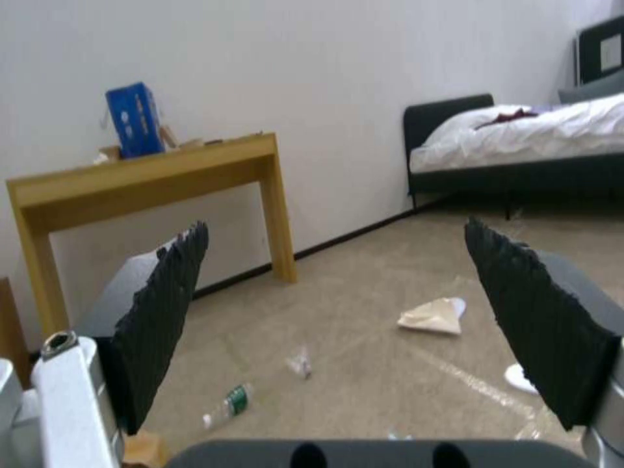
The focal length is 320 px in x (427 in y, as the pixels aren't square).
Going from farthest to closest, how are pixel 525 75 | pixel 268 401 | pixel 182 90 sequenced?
pixel 525 75 → pixel 182 90 → pixel 268 401

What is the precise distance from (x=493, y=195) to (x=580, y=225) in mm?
1227

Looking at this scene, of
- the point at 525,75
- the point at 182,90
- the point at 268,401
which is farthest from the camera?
the point at 525,75

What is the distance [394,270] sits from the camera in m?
1.974

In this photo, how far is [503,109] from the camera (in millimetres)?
2975

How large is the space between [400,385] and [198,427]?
683 millimetres

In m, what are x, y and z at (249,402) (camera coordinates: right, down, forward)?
(-0.230, 0.452, 1.128)

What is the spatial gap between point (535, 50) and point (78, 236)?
5359 millimetres

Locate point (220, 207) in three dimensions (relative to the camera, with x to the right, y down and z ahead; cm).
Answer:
(-69.5, -14.8, 237.3)

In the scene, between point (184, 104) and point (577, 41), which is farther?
point (577, 41)

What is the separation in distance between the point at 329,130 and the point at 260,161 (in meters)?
0.789

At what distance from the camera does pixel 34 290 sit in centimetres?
153.4

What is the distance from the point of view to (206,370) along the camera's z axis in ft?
4.541

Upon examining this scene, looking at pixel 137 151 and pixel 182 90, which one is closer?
pixel 137 151

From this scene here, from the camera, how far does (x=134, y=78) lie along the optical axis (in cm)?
207.2

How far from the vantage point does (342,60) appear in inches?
111.81

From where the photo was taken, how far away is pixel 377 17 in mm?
3021

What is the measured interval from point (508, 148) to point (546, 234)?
0.630 m

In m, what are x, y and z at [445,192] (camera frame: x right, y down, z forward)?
(1.234, -0.289, 2.963)

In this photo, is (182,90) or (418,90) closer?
(182,90)

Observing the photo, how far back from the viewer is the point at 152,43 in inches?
83.34

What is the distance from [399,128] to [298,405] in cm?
260.1

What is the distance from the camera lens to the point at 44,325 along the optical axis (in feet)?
5.101
